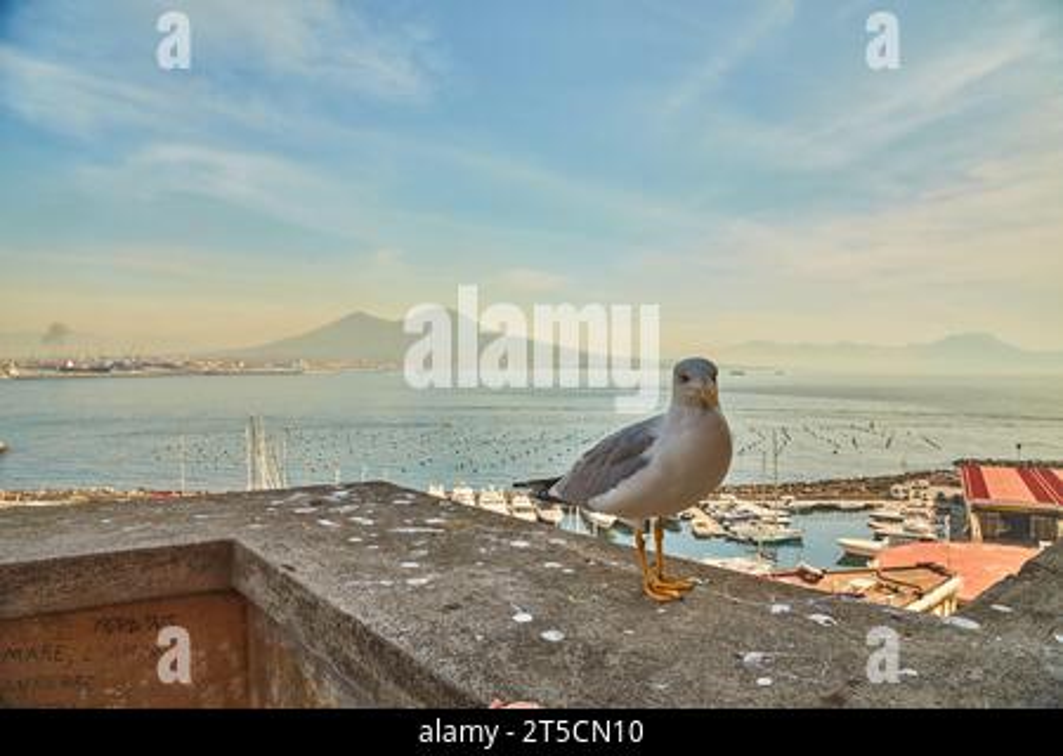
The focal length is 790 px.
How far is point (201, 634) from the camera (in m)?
1.636
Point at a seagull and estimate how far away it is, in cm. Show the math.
Location: (655, 468)
Edges: (622, 518), (716, 369)
Span in the image = √((716 − 622)² + (518 − 369)²) = 176 px
Actual span ≈ 30.0 cm
Depth = focal length × actual span ÷ span in the image = 790 × 30.0 ÷ 176 = 134.7 cm
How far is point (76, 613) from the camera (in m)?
1.583
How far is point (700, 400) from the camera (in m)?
1.330
